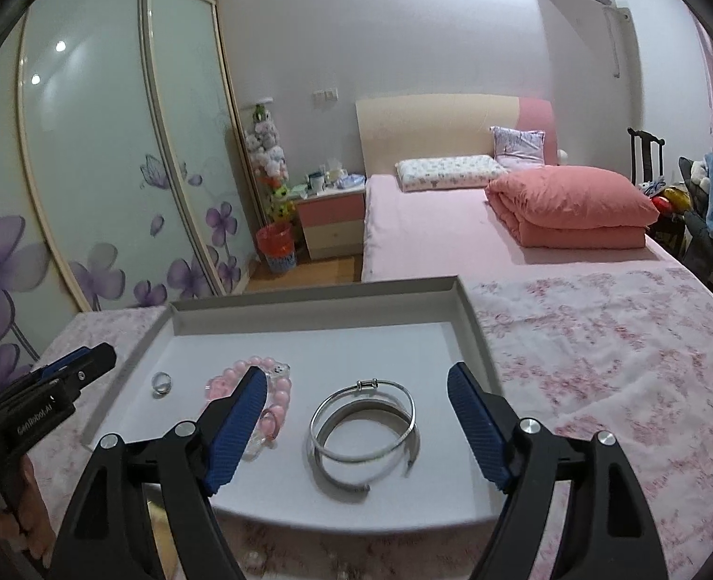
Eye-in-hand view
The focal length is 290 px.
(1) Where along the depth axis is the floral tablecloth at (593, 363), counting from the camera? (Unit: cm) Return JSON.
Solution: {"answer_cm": 17.9}
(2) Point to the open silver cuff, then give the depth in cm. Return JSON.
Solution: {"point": [338, 479], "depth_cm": 15.0}
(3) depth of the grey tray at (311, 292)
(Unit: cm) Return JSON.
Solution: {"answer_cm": 28.3}
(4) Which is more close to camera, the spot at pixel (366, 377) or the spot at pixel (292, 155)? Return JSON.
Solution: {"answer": "spot at pixel (366, 377)"}
